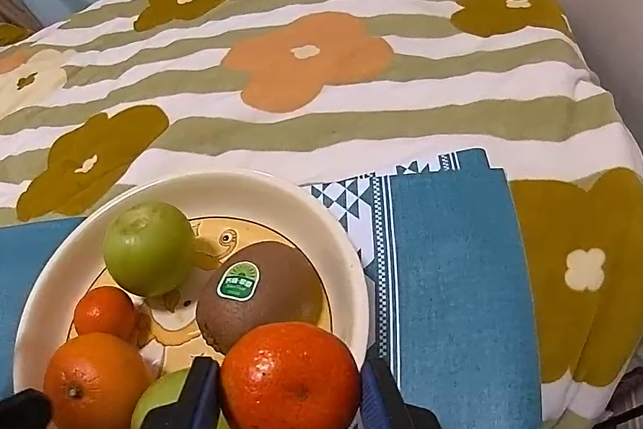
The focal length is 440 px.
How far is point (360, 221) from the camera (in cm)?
25.9
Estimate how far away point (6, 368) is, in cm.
26.0
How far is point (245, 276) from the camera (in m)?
0.20
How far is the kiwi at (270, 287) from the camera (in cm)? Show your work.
Real span ≈ 6.2 cm
Opposite edges: (196, 313), (316, 272)
Span in pixels = √((316 - 196)² + (313 - 272)²) = 127 px
Depth = focal length × real span / span in pixels = 440 × 6.2 / 127 = 21.5 cm
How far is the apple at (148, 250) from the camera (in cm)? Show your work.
Real span ≈ 5.1 cm
Opposite edges: (148, 202), (148, 296)
Span in pixels = 296 - 202 = 94 px
Depth = focal length × real span / span in pixels = 440 × 5.1 / 94 = 23.9 cm
